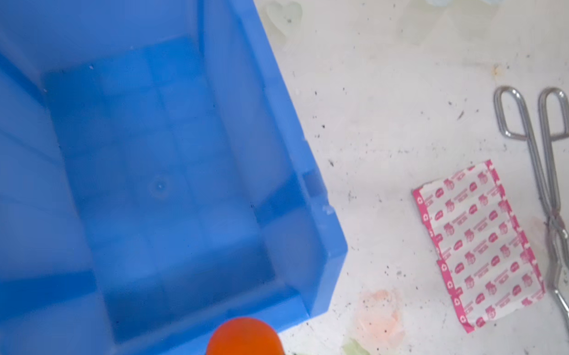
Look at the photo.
The spot at x=397, y=118 has a depth from the camera of 30 cm.
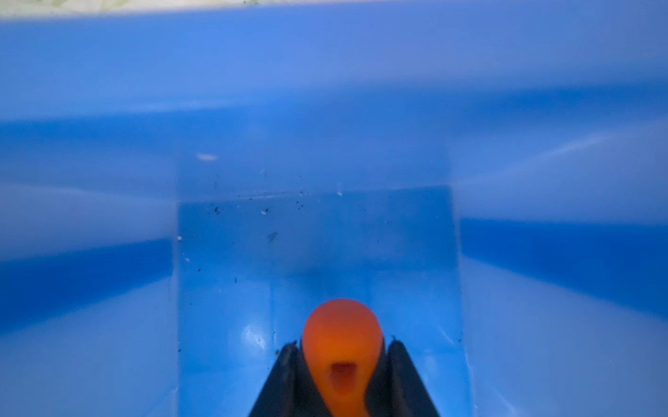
The spot at x=350, y=414 has a depth from the camera of 7 cm.
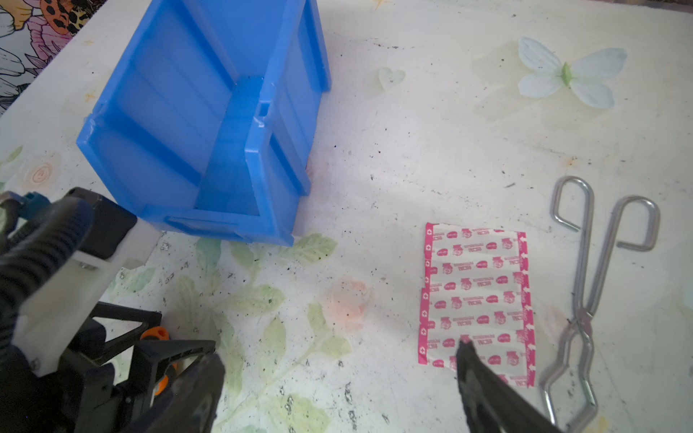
The spot at x=218, y=332 has a depth from the camera of 24 cm.
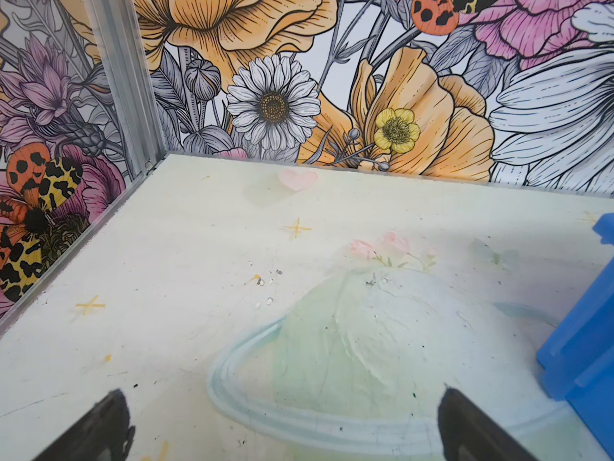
The spot at x=157, y=206 has a depth from the camera of 36 cm.
